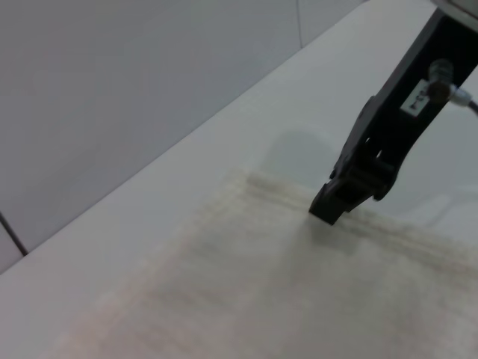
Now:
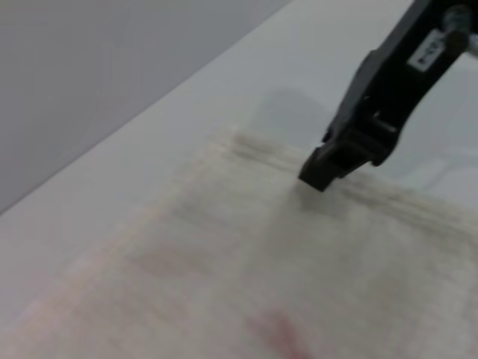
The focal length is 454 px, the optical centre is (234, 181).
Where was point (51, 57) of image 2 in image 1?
[79, 107]
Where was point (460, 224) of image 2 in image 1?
[466, 259]
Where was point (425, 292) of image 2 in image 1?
[433, 324]
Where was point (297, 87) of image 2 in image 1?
[307, 130]
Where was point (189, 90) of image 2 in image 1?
[204, 135]
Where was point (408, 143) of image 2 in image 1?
[414, 182]
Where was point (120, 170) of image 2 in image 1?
[140, 210]
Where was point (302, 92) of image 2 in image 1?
[311, 135]
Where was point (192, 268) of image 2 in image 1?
[208, 303]
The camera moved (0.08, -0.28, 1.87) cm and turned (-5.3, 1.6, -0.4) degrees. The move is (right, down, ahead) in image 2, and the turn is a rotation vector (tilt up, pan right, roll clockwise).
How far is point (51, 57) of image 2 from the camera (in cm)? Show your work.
Match in image 1: (79, 107)
Lens distortion: small
Without the rotation = (79, 107) rotated by (5.3, -1.6, 0.4) degrees = (62, 61)
Parallax in x = 62 - 51 = 11 px
Pixels from centre = 62 - 234 = -172 px
Depth = (focal length × move right - pixels from centre × move ahead) / parallax = (454 × 0.08 - (-172) × 1.87) / 11 = (36.32 - (-321.64)) / 11 = 357.96 / 11 = 32.5 cm
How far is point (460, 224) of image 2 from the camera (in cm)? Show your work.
Match in image 1: (466, 259)
Lens distortion: small
Without the rotation = (466, 259) rotated by (5.3, -1.6, 0.4) degrees = (447, 217)
Parallax in x = 447 - 460 = -13 px
Pixels from centre = 447 - 234 = 213 px
Depth = (focal length × move right - pixels from centre × move ahead) / parallax = (454 × 0.08 - 213 × 1.87) / (-13) = (36.32 - 398.31) / (-13) = -361.99 / (-13) = 27.8 cm
